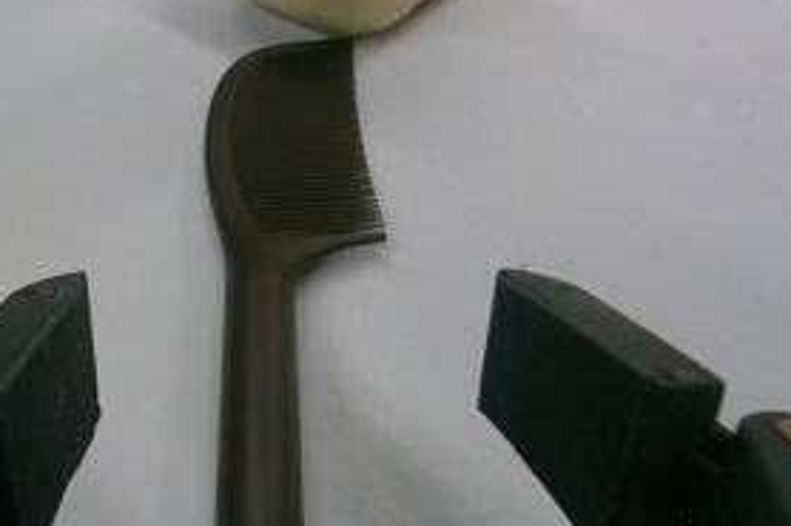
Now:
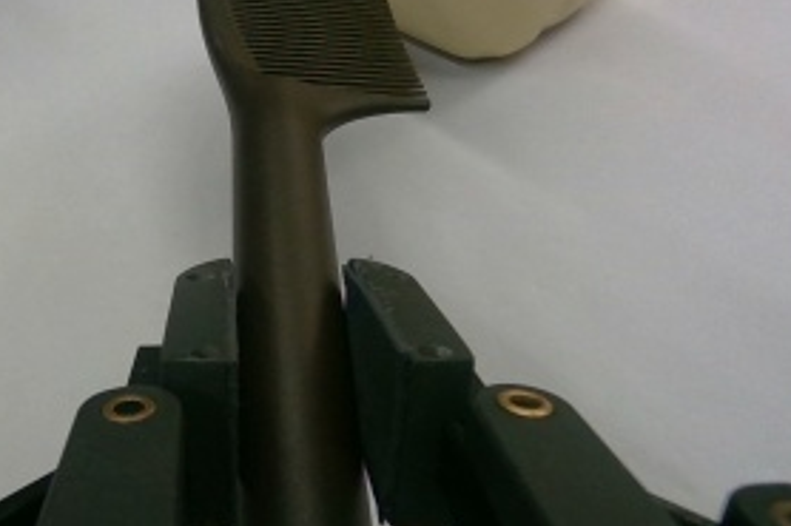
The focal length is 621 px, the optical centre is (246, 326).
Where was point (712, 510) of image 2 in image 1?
hidden
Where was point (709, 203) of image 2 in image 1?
[578, 164]
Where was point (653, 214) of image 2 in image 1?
[523, 180]
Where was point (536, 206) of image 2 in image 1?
[408, 179]
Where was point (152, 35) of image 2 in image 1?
[38, 35]
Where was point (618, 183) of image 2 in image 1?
[490, 150]
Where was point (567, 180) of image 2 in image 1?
[440, 151]
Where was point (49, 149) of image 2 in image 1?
out of view
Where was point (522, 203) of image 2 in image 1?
[394, 178]
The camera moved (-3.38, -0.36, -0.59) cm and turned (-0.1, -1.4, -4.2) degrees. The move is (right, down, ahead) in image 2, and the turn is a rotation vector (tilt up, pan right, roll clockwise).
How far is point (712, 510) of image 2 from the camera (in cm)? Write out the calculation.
Same point in image 1: hidden, so can't triangulate
Depth ≈ 13.7 cm
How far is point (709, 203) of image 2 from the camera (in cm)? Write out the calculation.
Same point in image 1: (578, 164)
Lens distortion: small
With the camera's turn undone = (578, 164) rotated by (0.1, 1.4, 4.2) degrees = (609, 186)
Shift in x = 609 - 709 = -100 px
Pixels from centre = 609 - 246 = 363 px
Depth = (focal length · move right - pixels from centre · move ahead) / shift = (621 · (-3.38) - 363 · (-0.59)) / (-100) = (-2098.98 - (-214.17)) / (-100) = -1884.81 / (-100) = 18.8 cm
